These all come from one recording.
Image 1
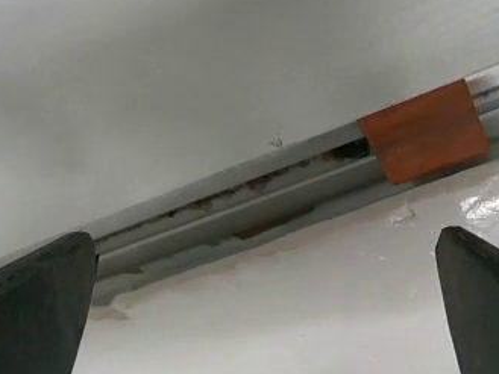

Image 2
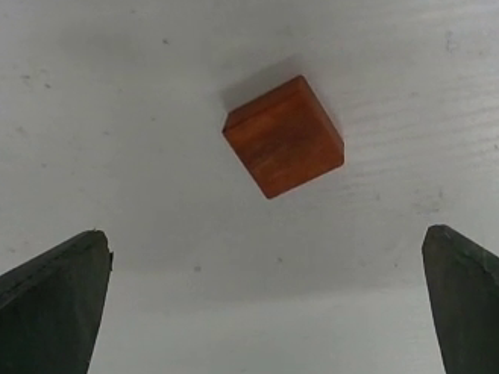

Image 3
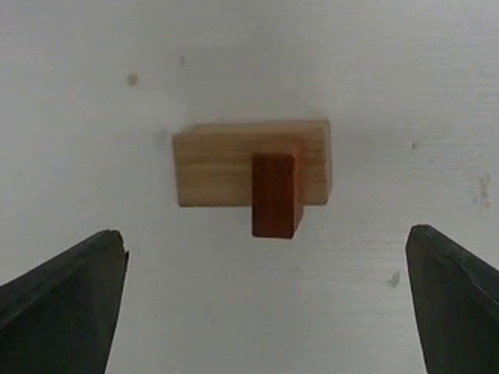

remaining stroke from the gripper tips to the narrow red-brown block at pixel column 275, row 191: 0.04 meters
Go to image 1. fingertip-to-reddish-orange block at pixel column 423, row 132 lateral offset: 0.04 meters right
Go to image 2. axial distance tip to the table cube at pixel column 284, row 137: 0.05 meters
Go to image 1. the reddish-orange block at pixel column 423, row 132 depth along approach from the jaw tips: 0.03 meters
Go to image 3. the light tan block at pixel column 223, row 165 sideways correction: 0.02 meters left
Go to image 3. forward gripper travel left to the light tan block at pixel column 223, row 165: 0.07 meters
